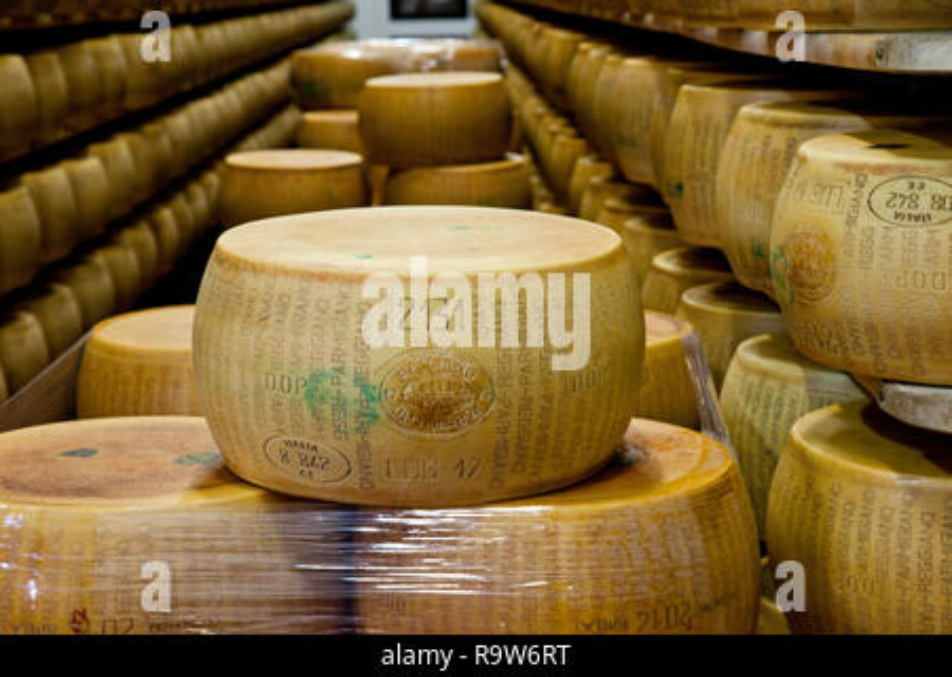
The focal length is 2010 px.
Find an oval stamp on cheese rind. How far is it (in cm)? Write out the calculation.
Pixel: (436, 392)
Opposite edges: (381, 390), (493, 394)
Size in pixels = √((493 − 381)² + (394 − 390)²) = 112 px
True size ≈ 10.2 cm
Depth = focal length × true size ÷ size in pixels = 2010 × 10.2 ÷ 112 = 183.1 cm
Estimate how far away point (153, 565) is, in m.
1.87
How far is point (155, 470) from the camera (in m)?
2.03
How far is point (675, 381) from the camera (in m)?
2.52
